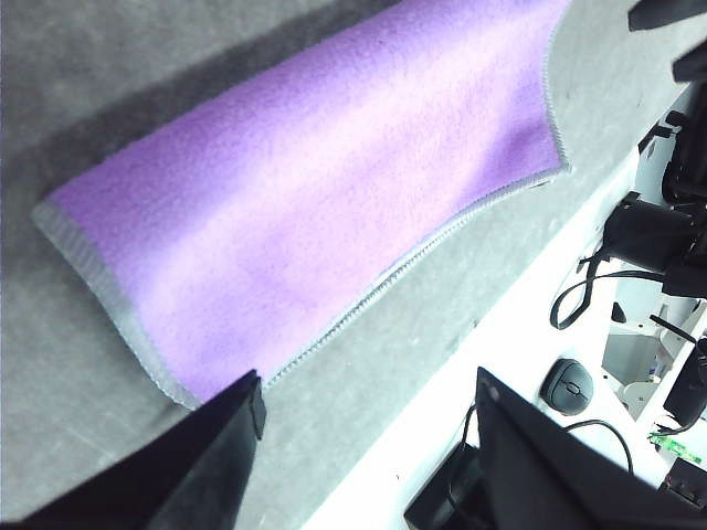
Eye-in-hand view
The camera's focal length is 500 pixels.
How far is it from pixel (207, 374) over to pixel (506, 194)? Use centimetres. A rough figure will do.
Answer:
It comes to 17 cm.
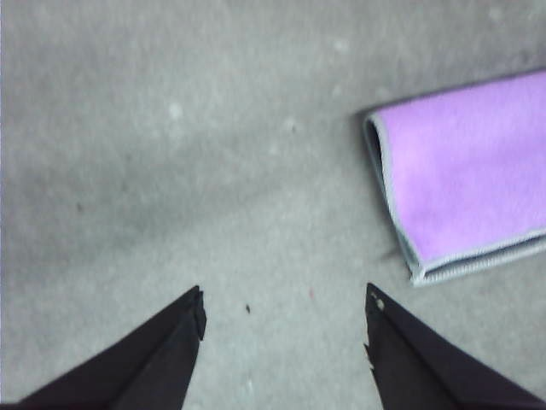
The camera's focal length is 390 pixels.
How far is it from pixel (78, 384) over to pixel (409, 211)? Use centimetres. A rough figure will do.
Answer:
It comes to 24 cm.
